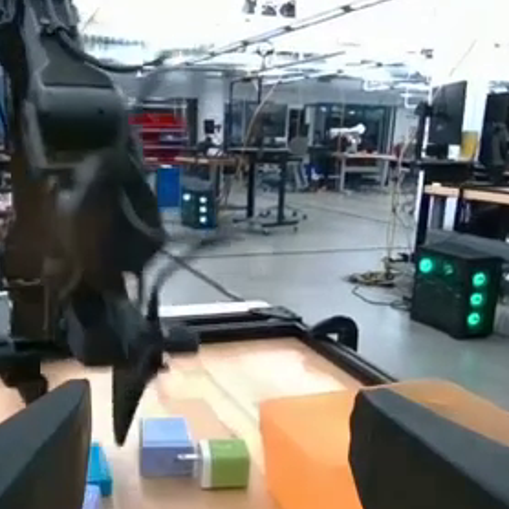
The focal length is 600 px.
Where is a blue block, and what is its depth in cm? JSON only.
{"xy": [165, 438], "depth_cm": 49.7}
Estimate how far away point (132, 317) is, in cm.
39.6
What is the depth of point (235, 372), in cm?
71.7
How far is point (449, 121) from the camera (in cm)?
359.6
